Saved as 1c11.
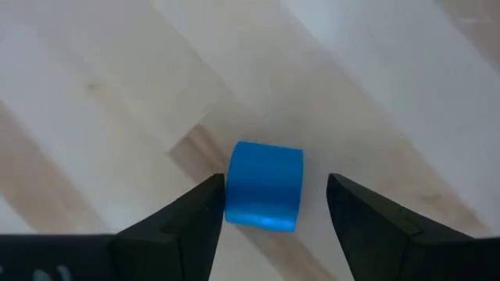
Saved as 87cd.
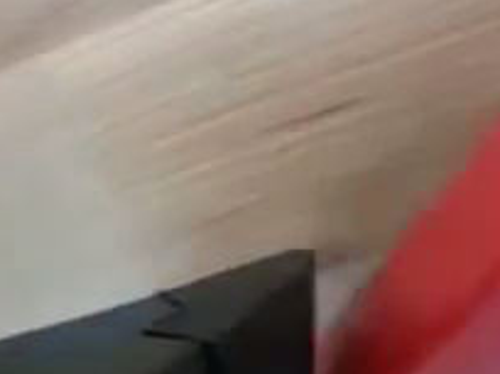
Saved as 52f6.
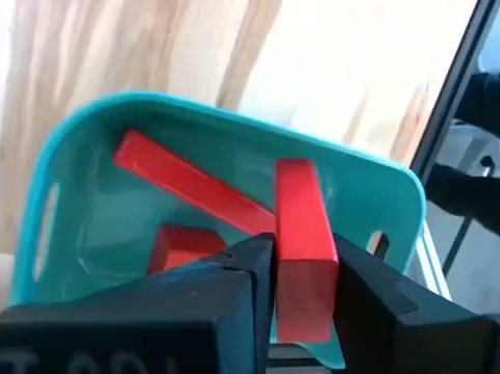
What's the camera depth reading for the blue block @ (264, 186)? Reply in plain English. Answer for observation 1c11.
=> The camera is separated from the blue block @ (264, 186) by 3.9 inches.
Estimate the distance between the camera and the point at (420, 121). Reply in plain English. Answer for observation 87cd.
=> The camera sees the point at (420, 121) at a depth of 4.2 inches.
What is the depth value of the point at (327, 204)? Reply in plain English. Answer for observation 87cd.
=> The point at (327, 204) is at a depth of 4.5 inches.
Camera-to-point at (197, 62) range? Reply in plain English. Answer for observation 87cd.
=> The estimated depth of the point at (197, 62) from the camera is 4.5 inches.
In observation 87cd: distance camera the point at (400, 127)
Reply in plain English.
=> Along the camera's viewing axis, the point at (400, 127) is 4.2 inches out.
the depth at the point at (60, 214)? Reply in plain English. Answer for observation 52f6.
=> From where the picture was taken, the point at (60, 214) is about 5.9 inches away.
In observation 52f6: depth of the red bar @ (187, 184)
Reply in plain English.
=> The range from the camera to the red bar @ (187, 184) is 6.0 inches.
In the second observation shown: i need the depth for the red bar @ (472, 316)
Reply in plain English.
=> From where the picture was taken, the red bar @ (472, 316) is about 3.1 inches away.
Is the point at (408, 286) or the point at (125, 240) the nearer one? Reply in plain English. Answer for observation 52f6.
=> Of the point at (408, 286) and the point at (125, 240), the camera is closer to the point at (408, 286).
